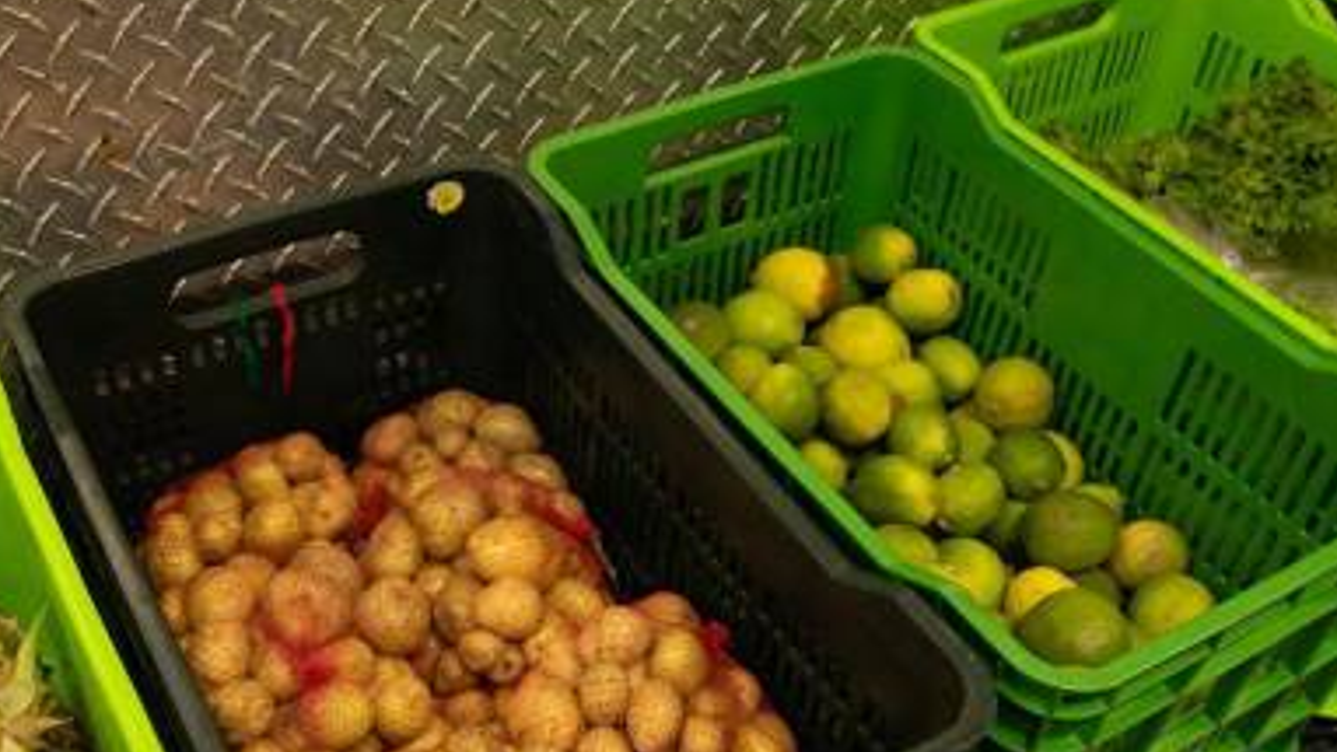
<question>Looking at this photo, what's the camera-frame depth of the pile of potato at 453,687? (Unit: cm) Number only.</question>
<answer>104.9</answer>
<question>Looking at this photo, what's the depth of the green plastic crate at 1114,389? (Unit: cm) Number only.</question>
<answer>117.1</answer>
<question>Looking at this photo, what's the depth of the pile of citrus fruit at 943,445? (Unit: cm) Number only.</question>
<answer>115.5</answer>
